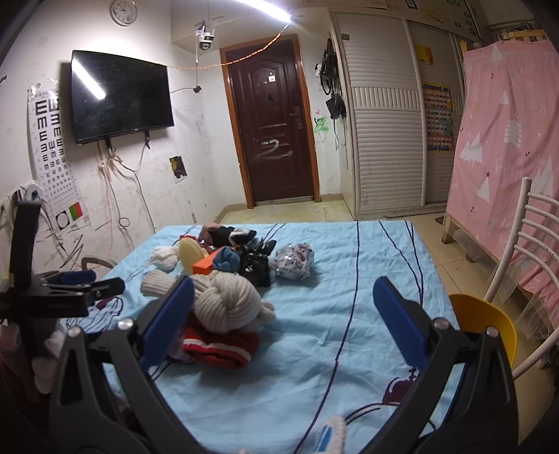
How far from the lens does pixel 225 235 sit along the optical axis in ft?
1.170

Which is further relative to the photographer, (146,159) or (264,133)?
(264,133)

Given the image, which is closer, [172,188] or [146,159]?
[146,159]

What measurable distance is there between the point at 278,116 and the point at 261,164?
0.613m

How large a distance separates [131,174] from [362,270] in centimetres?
140.0

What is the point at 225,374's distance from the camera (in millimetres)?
157

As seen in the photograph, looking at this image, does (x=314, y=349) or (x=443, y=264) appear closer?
(x=314, y=349)

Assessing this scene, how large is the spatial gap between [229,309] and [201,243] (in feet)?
0.710

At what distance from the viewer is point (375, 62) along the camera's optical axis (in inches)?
53.45

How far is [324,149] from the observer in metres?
2.328

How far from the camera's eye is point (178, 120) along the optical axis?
164.8 centimetres

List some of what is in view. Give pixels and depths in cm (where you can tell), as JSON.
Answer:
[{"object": "crumpled patterned bag", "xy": [293, 260], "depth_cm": 28.0}, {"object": "black wrapper", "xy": [255, 265], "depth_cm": 27.5}, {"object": "yellow seat", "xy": [486, 321]}, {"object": "crumpled white tissue", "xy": [164, 257], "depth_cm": 33.4}, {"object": "beige knitted hat", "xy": [227, 300], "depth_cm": 16.9}, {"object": "red sock", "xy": [220, 346], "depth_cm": 16.0}]

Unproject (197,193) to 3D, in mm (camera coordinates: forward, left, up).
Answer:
(2004, 851, 267)

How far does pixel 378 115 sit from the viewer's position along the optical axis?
156.2 cm

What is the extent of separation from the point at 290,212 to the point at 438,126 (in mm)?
1860

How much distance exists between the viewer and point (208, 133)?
229.9 centimetres

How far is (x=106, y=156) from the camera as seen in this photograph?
2.866 ft

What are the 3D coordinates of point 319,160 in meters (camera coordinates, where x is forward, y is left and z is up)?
(2.395, -0.422, 0.690)
